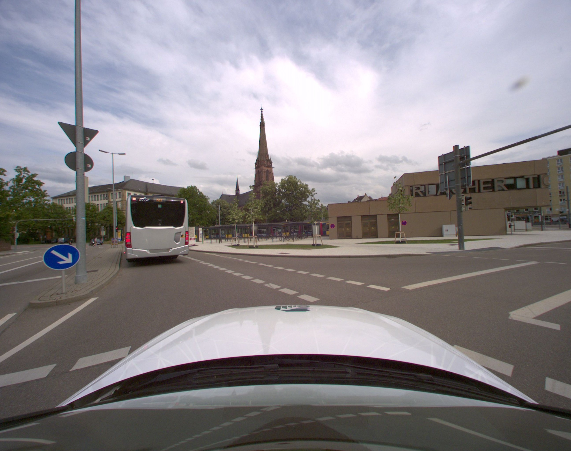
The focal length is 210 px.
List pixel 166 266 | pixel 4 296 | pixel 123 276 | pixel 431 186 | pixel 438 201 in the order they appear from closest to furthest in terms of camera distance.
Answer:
1. pixel 4 296
2. pixel 123 276
3. pixel 166 266
4. pixel 438 201
5. pixel 431 186

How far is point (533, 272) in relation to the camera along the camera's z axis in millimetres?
6047

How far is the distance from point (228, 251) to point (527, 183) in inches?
1195

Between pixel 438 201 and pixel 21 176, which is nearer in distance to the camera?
pixel 438 201

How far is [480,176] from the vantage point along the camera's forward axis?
23.0m

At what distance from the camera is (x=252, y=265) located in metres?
9.15

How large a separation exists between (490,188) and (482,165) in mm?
2651

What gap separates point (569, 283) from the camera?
4965 mm

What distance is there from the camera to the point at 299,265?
868cm

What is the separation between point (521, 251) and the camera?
431 inches

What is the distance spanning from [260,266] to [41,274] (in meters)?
9.31

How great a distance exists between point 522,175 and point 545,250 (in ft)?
55.6

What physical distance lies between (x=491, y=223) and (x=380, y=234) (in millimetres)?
10929

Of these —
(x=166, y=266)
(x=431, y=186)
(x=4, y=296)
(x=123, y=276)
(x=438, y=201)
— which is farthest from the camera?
(x=431, y=186)

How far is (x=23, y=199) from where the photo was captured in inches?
1520

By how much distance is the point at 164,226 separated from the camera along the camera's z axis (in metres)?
9.82

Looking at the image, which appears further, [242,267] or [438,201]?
[438,201]

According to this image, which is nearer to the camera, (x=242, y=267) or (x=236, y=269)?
(x=236, y=269)

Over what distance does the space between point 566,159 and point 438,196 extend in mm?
91739

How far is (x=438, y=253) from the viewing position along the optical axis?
440 inches

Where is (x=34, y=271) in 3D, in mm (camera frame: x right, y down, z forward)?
(-12302, 2230, 10296)

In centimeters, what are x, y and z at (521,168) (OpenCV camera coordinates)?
(2394, -570, 2205)

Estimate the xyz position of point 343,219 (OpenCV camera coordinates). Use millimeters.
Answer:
(6893, -560, 27507)
